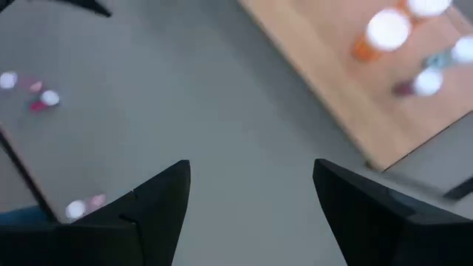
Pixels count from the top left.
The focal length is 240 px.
Q: On which side, left or right, of the fingers is the bottle at x=457, y=55? Use a full sentence.
A: For alignment with the bottle at x=457, y=55, the direction of travel is right.
Q: On which side, left or right, of the fingers is the white cap at x=388, y=30? Use a full sentence.
A: For alignment with the white cap at x=388, y=30, the direction of travel is right.
Q: gripper pushed 25 cm where it points... still short of the white cap at x=388, y=30?
A: No
Q: In the wrist camera, up or down from the end effector centerline, how far is the bottle at x=457, y=55? Use a full sentence.
A: To bring the jaws onto the bottle at x=457, y=55 vertically in the wrist view, the gripper should travel 4.4 cm up.
Q: Report the distance the bottle at x=457, y=55 lies ahead of the fingertips along the gripper's heading. Use a full sentence.
A: For the fingertips to be even with the bottle at x=457, y=55, the arm must advance 17.9 cm.
